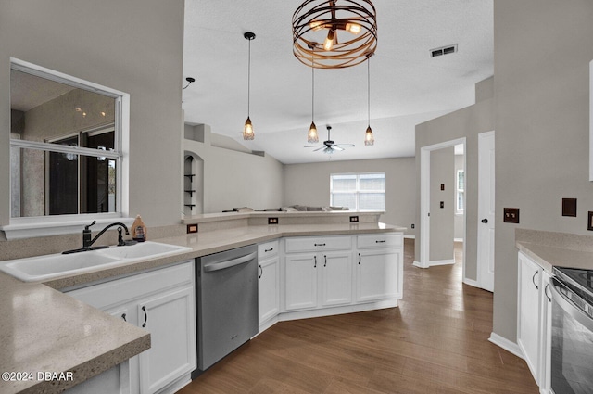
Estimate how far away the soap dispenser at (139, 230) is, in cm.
215.6
